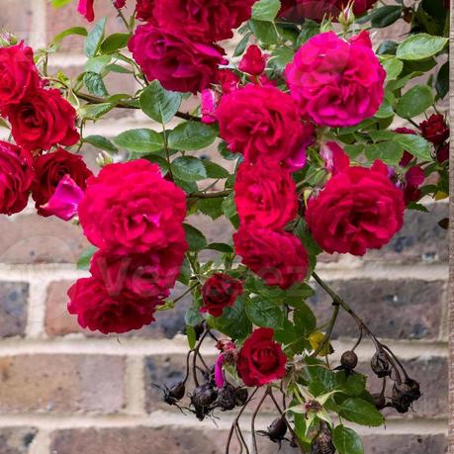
- How wide is the red rose at pixel [134, 211] where the fingers would close on it?
- 0.09 m.
- What distance separates the climbing rose bush from the camera?
- 1.53 m.
